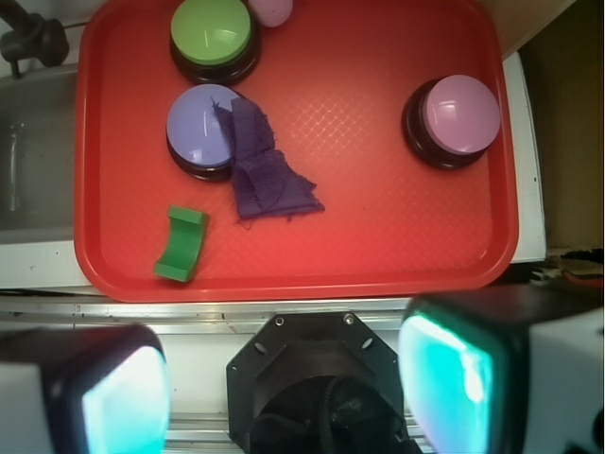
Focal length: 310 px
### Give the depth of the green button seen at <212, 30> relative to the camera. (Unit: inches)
10.2 inches

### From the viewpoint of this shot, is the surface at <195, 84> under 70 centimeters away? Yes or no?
yes

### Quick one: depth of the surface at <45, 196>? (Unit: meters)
0.280 meters

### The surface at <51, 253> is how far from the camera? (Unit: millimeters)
277 millimeters

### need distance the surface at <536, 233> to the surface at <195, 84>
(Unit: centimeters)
36.4 centimeters

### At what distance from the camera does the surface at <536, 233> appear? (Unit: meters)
0.296 meters

